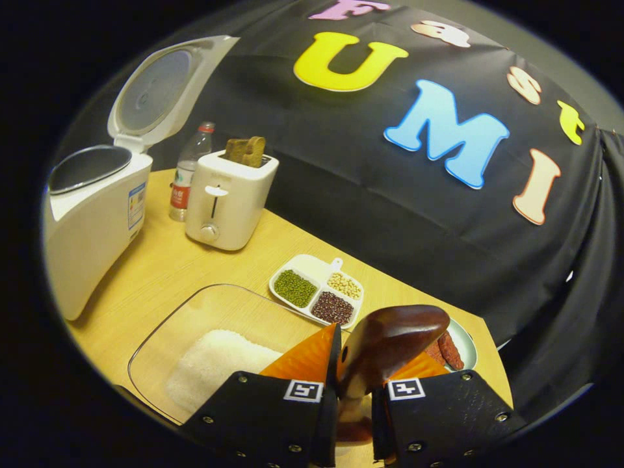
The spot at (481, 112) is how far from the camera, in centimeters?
Its depth is about 37.3 cm.
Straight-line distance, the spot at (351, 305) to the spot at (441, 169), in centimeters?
Roughly 47.4 cm.
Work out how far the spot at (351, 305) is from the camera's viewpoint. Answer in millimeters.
About 332 mm.
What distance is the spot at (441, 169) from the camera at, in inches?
Approximately 18.8 in.
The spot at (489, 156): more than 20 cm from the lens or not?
Yes.
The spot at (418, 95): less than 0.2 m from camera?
No.
